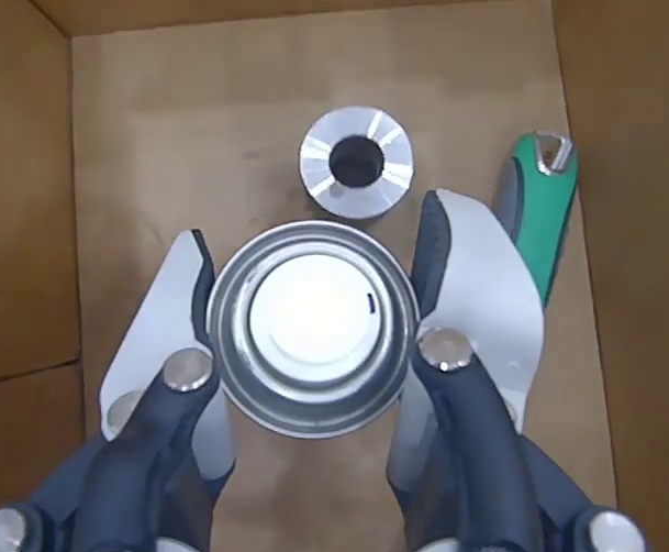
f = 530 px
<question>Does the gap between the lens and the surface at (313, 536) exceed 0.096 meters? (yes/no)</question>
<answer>Yes</answer>
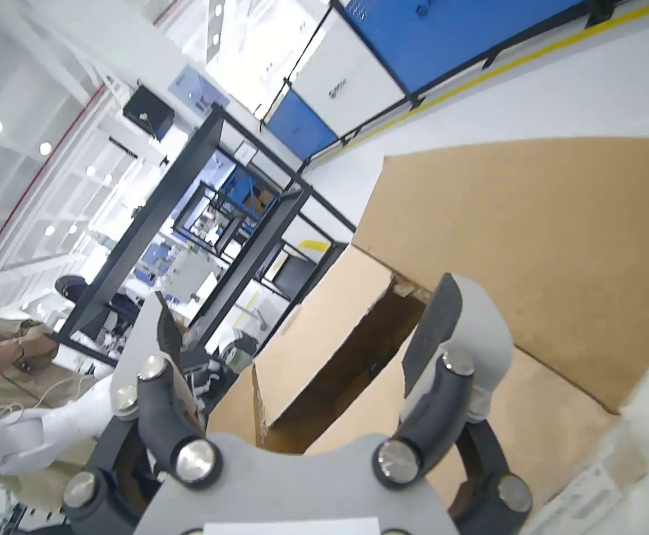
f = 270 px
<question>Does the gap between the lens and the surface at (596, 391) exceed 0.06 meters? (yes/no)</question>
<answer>Yes</answer>
